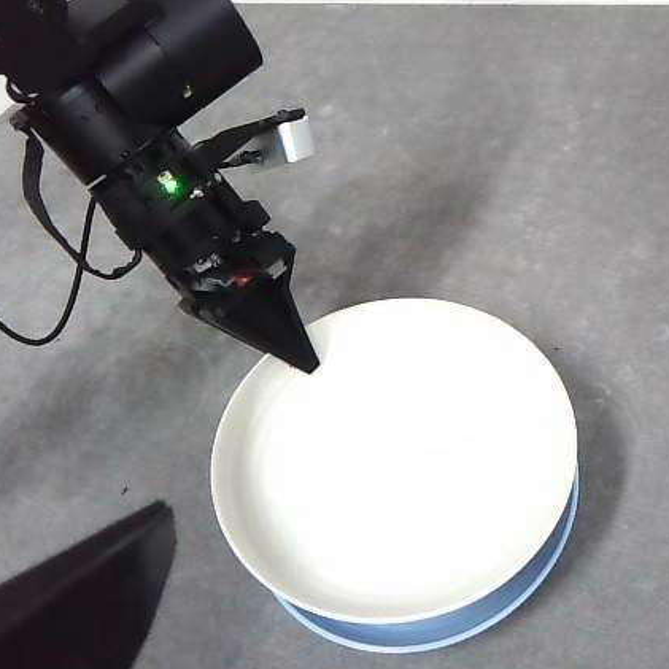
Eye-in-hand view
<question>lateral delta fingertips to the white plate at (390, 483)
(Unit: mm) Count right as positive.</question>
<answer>-28</answer>
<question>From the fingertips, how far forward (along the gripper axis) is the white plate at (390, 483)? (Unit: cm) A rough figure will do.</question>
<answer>26</answer>
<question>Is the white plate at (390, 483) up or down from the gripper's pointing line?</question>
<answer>down</answer>
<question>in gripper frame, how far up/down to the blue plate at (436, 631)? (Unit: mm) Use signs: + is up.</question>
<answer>-192</answer>
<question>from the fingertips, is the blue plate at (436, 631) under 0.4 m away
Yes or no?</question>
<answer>yes</answer>
